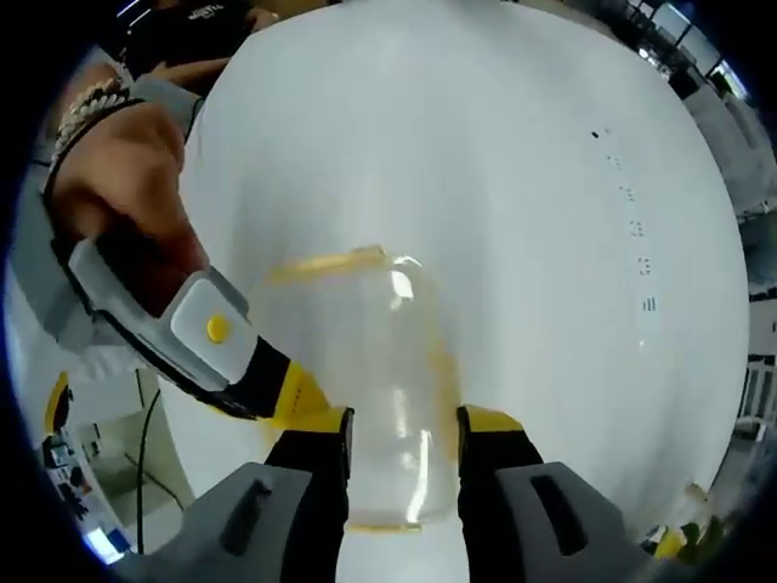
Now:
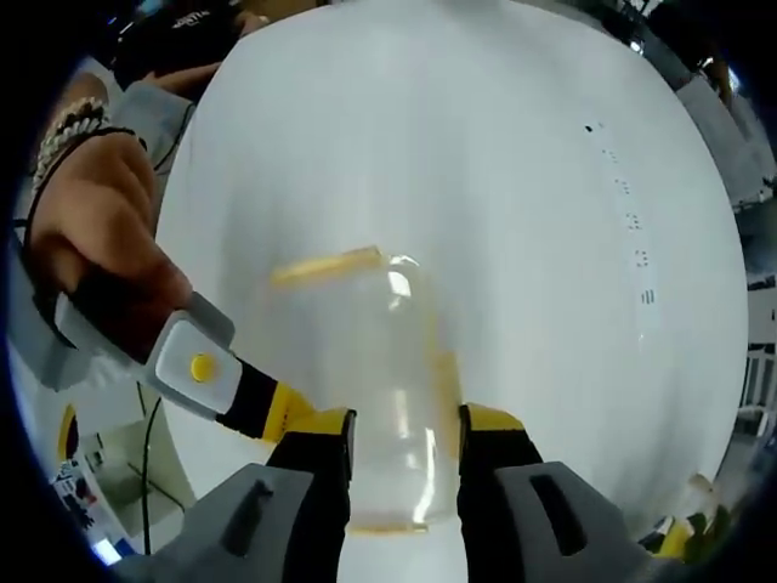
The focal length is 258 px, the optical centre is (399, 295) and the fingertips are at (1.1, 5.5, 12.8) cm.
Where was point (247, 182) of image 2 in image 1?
[255, 178]
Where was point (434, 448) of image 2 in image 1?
[428, 448]
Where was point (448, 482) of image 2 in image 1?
[444, 483]
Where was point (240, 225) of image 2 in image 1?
[249, 220]
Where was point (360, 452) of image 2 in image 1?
[358, 450]
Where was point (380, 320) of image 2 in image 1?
[382, 320]
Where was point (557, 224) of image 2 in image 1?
[562, 229]
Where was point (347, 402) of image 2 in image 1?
[347, 400]
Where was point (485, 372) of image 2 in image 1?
[485, 375]
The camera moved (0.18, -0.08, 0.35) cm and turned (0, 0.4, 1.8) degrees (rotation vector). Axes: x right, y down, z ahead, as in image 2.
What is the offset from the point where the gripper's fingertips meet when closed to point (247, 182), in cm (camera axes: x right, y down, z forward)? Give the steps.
In image 1: (255, 178)
Lens distortion: too large to triangulate
Depth by eye ≈ 21.8 cm
Right of the camera ≈ -16.1 cm
Down from the camera ≈ -12.0 cm
Offset = (right, down, depth) − fingertips = (-16.1, -12.0, 21.8) − (1.1, 5.5, 12.8) = (-17.2, -17.5, 9.0) cm
Would the fingertips close on that exact spot? no
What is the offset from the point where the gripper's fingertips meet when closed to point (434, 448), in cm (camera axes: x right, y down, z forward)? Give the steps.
In image 1: (428, 448)
Lens distortion: too large to triangulate
Depth by eye ≈ 18.5 cm
Right of the camera ≈ 2.8 cm
Down from the camera ≈ 12.7 cm
Offset = (right, down, depth) − fingertips = (2.8, 12.7, 18.5) − (1.1, 5.5, 12.8) = (1.7, 7.2, 5.7) cm
Would the fingertips close on that exact spot? no
